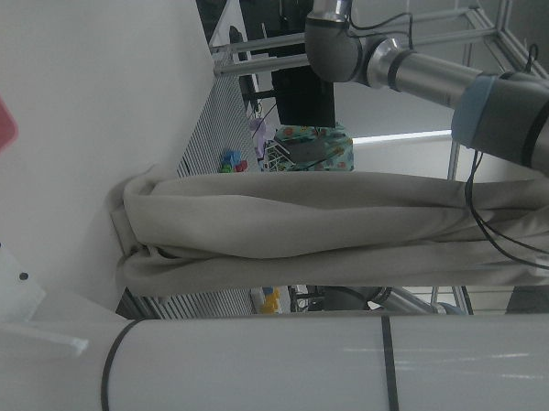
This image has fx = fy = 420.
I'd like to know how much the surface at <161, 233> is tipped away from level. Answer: 81 degrees
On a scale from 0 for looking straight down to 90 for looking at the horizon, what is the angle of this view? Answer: 80 degrees
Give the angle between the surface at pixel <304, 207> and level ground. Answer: 78 degrees
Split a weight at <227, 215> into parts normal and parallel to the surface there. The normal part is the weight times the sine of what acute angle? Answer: 19 degrees
